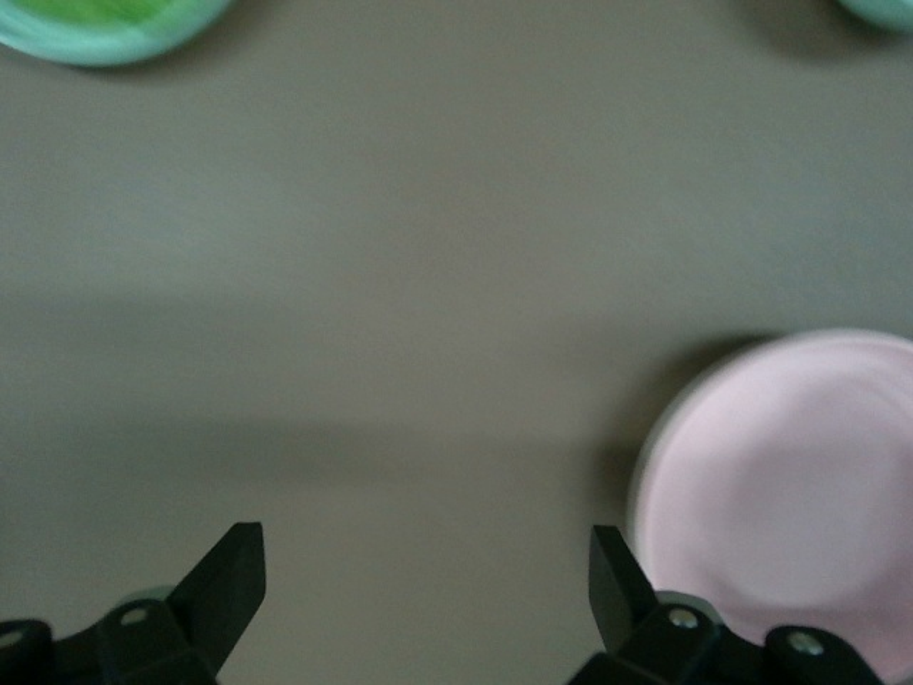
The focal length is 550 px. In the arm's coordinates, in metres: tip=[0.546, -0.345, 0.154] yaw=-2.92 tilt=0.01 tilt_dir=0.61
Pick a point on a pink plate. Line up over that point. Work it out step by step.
Pink plate: at (772, 514)
Going straight down, the gripper lands at: (446, 433)
Gap right in the image ≈ 0.180 m
Gap up in the image ≈ -0.046 m
Image right, in the arm's axes = (cos(yaw), sin(yaw)) = (cos(-2.92), sin(-2.92)) = (-0.976, -0.220)
Image up, in the arm's axes = (-sin(yaw), cos(yaw)) = (0.220, -0.976)
Move = gap right * image right + gap up * image up = 0.180 * (-0.976, -0.220) + (-0.046) * (0.220, -0.976) = (-0.186, 0.005) m
New position = tip + move = (0.546, -0.345) + (-0.186, 0.005) = (0.360, -0.340) m
Length of the move = sqrt((-0.186)^2 + 0.005^2) = 0.186 m
Lined up before the move (within 0.02 m)? 0.186 >= 0.02, so no
